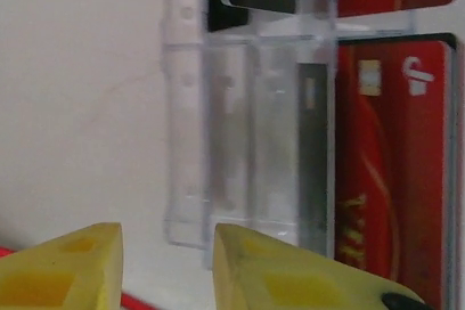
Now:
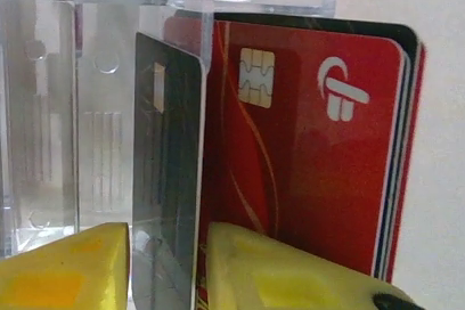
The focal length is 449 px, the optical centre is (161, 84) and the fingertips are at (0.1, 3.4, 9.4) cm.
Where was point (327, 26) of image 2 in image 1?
[407, 39]
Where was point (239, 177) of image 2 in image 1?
[365, 148]
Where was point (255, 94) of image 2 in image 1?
[370, 88]
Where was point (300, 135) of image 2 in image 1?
[397, 109]
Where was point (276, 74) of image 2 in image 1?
[381, 73]
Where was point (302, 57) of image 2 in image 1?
[394, 60]
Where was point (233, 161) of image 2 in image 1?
[359, 135]
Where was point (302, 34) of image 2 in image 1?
[393, 46]
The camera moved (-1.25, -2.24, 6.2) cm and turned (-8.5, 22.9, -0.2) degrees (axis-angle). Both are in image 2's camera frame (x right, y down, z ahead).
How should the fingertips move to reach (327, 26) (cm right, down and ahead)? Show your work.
Same point in image 1: (407, 39)
Lens distortion: small
Corrected for the turn = (407, 39) rotated by (8.5, -22.9, 0.2) degrees = (210, -20)
Shift in x = 210 − 327 = -117 px
Pixels from centre = 210 − 161 = 49 px
Depth = (focal length × move right − pixels from centre × move ahead) ÷ shift = (449 × (-1.25) − 49 × 6.2) ÷ (-117) = (-561.25 − 303.8) ÷ (-117) = -865.05 ÷ (-117) = 7.4 cm
Right of the camera = (x − centre x) × depth ÷ focal length = (327 − 161) × 7.4 ÷ 449 = 2.7 cm
Down from the camera = (y − centre y) × depth ÷ focal length = (26 − 84) × 7.4 ÷ 449 = -1.0 cm
Offset = (right, down, depth) − fingertips = (2.7, -1.0, 7.4) − (0.1, 3.4, 9.4) = (2.6, -4.4, -2.0) cm
Is that point where the fingertips would close? no
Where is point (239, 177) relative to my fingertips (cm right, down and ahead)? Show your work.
Same point in image 1: (365, 148)
Lens distortion: small
Corrected for the turn = (365, 148) rotated by (8.5, -22.9, 0.2) degrees = (172, 78)
Shift in y = 78 − 177 = -99 px
Pixels from centre = 78 − 84 = -6 px
Depth = (focal length × move down − pixels from centre × move ahead) ÷ shift = (449 × (-2.24) − (-6) × 6.2) ÷ (-99) = (-1005.76 − (-37.2)) ÷ (-99) = -968.56 ÷ (-99) = 9.8 cm
Right of the camera = (x − centre x) × depth ÷ focal length = (239 − 161) × 9.8 ÷ 449 = 1.7 cm
Down from the camera = (y − centre y) × depth ÷ focal length = (177 − 84) × 9.8 ÷ 449 = 2.0 cm
Offset = (right, down, depth) − fingertips = (1.7, 2.0, 9.8) − (0.1, 3.4, 9.4) = (1.6, -1.4, 0.4) cm
Is that point where the fingertips would close? maybe
